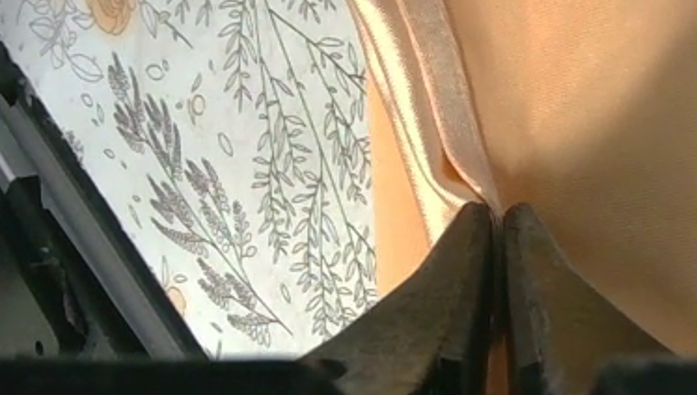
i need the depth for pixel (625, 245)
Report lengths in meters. About 0.135 meters
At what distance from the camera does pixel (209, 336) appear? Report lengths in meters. About 0.268 meters
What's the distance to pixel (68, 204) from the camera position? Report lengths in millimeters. About 333 millimeters
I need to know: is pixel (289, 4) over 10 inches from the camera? No
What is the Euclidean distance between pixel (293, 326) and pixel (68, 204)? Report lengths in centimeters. About 13.4 centimeters
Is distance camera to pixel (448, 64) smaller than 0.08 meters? No
